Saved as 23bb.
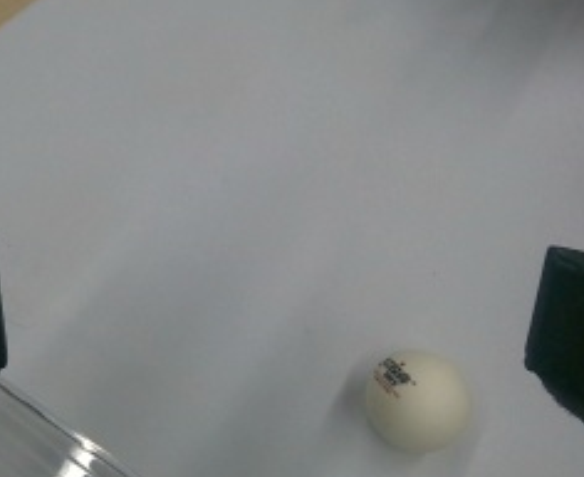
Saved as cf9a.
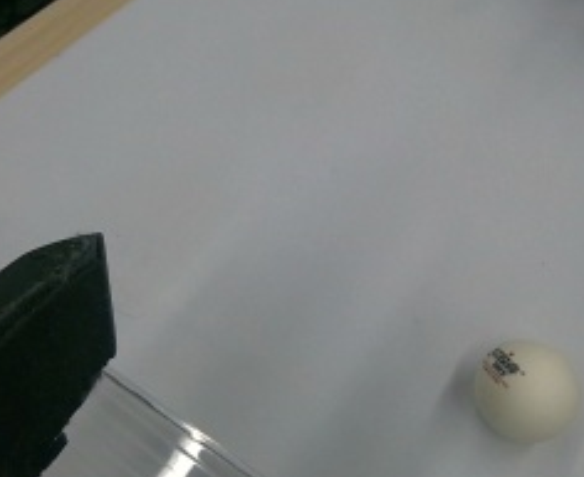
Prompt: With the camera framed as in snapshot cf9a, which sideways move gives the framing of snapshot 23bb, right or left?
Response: Right

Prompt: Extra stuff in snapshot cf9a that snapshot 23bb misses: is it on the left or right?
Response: Left

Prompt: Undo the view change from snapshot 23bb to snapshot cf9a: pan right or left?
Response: Right

